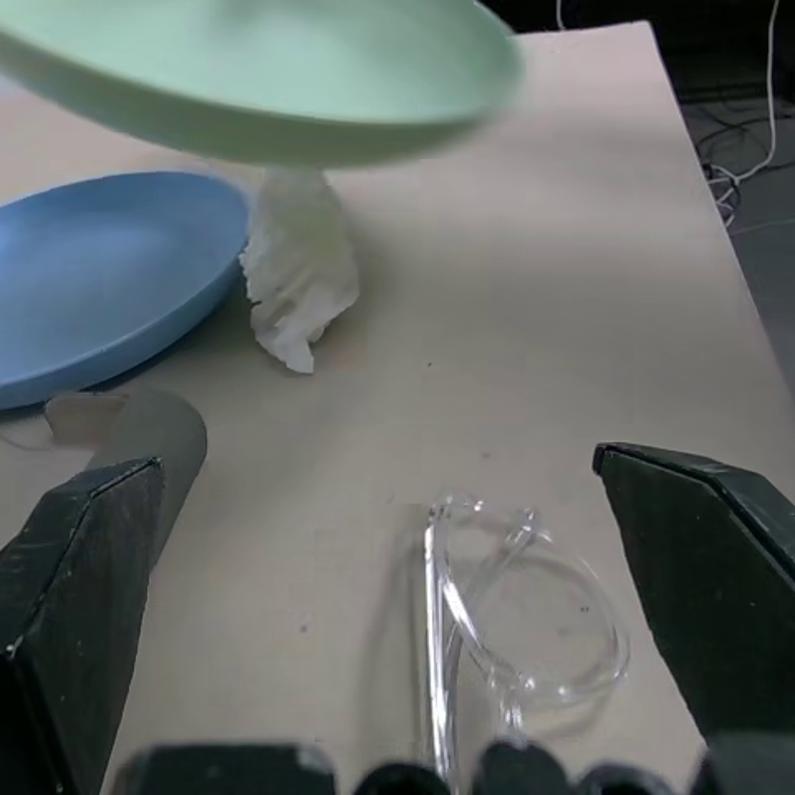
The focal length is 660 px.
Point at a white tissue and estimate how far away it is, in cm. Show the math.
Position in the image: (302, 274)
Opposite edges: (247, 278), (353, 260)
Size in the image = √((353 − 247)² + (278 − 260)²) = 108 px
Actual size ≈ 4.6 cm
Distance from the camera = focal length × actual size / size in the image = 660 × 4.6 / 108 = 28.1 cm
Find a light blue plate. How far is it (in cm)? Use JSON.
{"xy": [73, 282], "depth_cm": 32.8}
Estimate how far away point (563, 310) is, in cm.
25.1
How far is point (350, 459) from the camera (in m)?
0.212
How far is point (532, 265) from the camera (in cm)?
27.7
